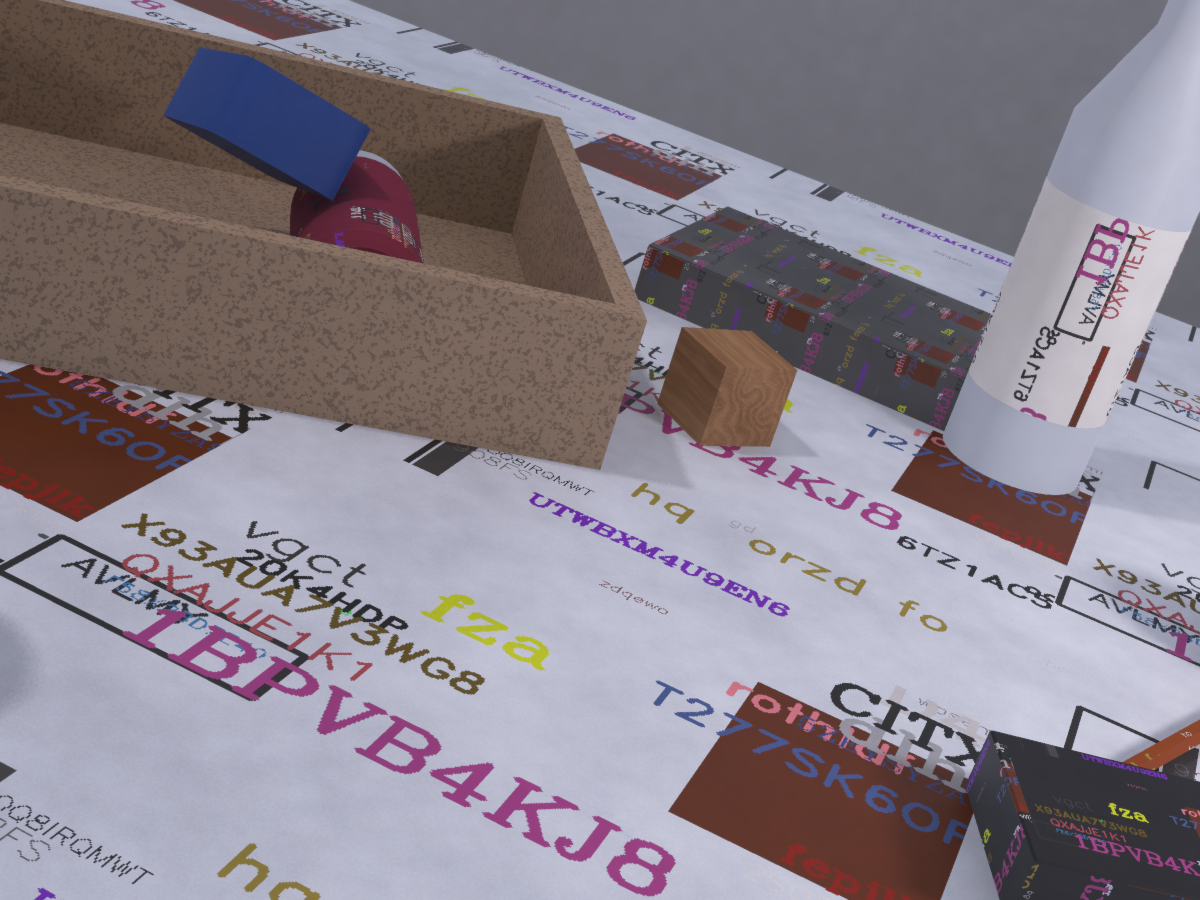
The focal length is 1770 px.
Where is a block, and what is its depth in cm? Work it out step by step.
Pixel: (726, 387)
Opposite edges: (668, 369), (783, 407)
Apparent size = sqrt((783 - 668)**2 + (407 - 369)**2) = 121 px
True size ~ 5.9 cm
Depth = focal length * true size / apparent size = 1770 * 5.9 / 121 = 86.3 cm
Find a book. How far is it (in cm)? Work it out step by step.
Pixel: (818, 310)
Opposite edges: (651, 243), (967, 372)
Apparent size = sqrt((967 - 651)**2 + (372 - 243)**2) = 341 px
True size ~ 19.1 cm
Depth = focal length * true size / apparent size = 1770 * 19.1 / 341 = 99.1 cm
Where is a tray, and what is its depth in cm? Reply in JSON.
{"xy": [267, 121], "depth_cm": 80.1}
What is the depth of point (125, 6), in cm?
126.4
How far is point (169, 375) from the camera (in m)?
0.747
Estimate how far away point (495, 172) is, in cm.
102.7
